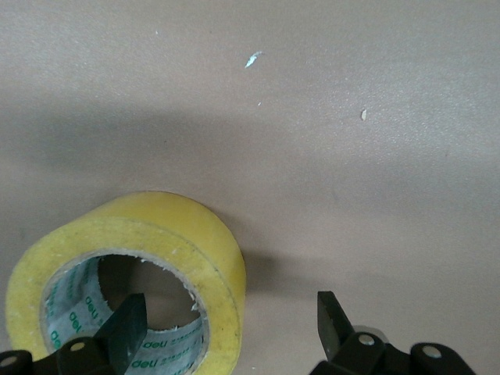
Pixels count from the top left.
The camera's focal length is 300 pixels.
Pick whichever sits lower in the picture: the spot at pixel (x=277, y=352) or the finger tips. The spot at pixel (x=277, y=352).
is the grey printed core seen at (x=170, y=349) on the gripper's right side No.
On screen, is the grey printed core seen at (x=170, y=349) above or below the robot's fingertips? Below.
